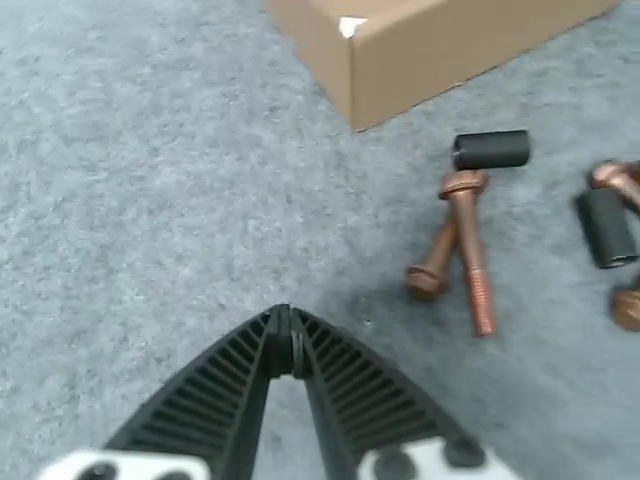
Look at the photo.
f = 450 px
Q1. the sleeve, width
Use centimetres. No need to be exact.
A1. 2

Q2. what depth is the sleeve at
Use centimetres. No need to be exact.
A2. 22

